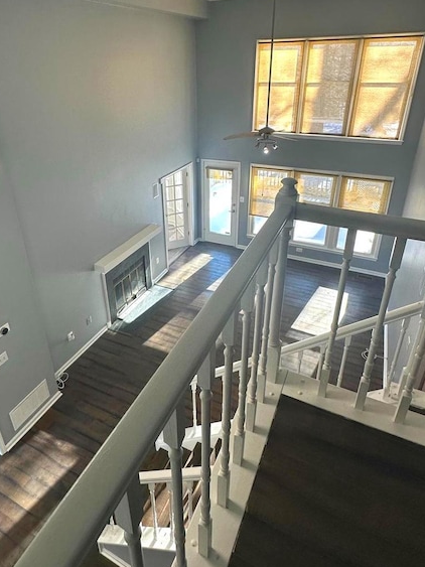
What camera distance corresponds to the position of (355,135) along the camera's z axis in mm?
6115

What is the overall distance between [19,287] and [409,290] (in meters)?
4.29

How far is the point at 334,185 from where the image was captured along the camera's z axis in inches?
264

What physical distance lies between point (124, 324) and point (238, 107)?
4430mm

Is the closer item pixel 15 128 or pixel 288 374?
pixel 288 374

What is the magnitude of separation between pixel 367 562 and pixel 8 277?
346 centimetres

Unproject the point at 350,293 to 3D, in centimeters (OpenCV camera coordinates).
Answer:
(239, 11, 673)

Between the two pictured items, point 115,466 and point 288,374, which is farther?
point 288,374

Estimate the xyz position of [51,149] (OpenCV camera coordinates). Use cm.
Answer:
(-185, -155, 392)

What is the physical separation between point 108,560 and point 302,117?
21.2 feet

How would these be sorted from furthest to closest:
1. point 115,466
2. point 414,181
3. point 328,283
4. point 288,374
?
point 328,283 > point 414,181 > point 288,374 > point 115,466

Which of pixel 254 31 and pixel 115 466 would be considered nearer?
pixel 115 466

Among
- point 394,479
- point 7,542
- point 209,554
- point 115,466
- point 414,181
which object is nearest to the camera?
point 115,466

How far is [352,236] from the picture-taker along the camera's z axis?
1398 mm

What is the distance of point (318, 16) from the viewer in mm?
5352

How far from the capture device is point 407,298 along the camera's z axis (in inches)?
181

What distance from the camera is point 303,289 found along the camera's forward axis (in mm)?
6849

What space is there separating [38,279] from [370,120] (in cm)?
560

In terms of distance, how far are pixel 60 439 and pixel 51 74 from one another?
404cm

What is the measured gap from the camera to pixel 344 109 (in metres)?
5.98

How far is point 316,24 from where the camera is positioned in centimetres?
542

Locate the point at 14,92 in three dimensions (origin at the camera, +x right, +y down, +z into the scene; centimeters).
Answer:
(-198, -192, 330)

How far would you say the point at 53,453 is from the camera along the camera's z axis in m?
4.13
